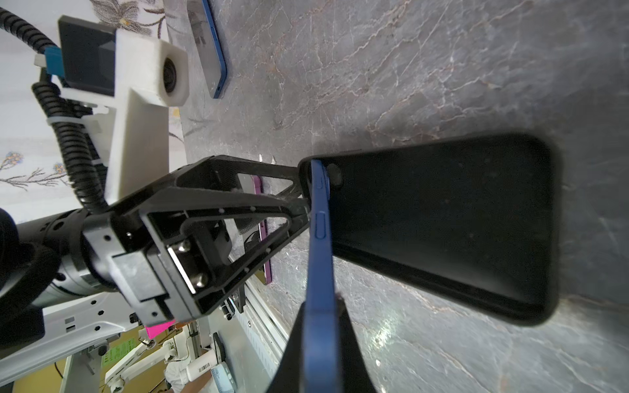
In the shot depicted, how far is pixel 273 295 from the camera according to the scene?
0.306m

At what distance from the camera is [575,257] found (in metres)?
0.081

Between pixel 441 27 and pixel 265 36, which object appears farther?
pixel 265 36

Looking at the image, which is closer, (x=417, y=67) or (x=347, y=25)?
(x=417, y=67)

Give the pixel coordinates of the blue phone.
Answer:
[320,238]

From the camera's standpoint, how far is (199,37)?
33.4 cm

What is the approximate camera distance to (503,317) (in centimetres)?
9.7

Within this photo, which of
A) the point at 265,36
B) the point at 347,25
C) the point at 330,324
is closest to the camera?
the point at 330,324

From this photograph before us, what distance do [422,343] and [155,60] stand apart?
0.212 meters

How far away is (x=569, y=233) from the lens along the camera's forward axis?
8.1cm

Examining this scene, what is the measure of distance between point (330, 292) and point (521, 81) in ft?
0.332

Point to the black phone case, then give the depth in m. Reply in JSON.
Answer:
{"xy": [442, 221], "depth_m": 0.111}

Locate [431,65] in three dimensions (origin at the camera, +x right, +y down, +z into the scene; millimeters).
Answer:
(52, -55, 107)

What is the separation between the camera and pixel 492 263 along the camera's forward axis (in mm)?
98

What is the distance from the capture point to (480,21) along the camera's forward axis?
9.0 centimetres

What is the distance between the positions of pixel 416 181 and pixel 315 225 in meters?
0.060

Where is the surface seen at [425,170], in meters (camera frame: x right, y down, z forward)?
(0.053, -0.009, 0.114)

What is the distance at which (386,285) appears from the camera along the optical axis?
150 millimetres

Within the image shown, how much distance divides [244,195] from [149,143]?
6.9cm
